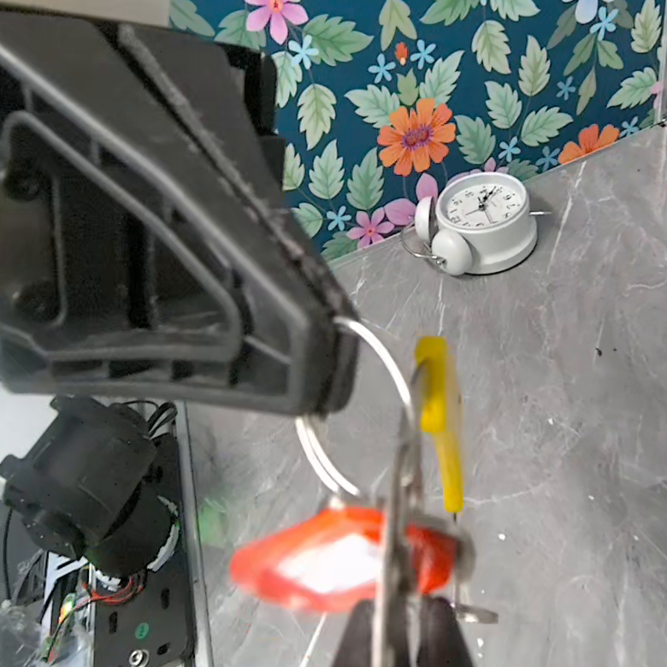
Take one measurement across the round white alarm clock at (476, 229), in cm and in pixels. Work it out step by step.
Physical size ≈ 11.8 cm
Edges: (461, 177), (489, 273)
Size in pixels = √((489 - 461)² + (273 - 177)²) = 100 px
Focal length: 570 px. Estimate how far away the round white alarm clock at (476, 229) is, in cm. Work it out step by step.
Distance from the camera = focal length · physical size / size in pixels = 570 · 11.8 / 100 = 67.3 cm
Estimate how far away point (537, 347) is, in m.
0.549
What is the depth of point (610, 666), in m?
0.360
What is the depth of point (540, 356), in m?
0.539
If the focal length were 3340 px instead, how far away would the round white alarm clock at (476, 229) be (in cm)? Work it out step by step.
Distance from the camera = focal length · physical size / size in pixels = 3340 · 11.8 / 100 = 394.1 cm
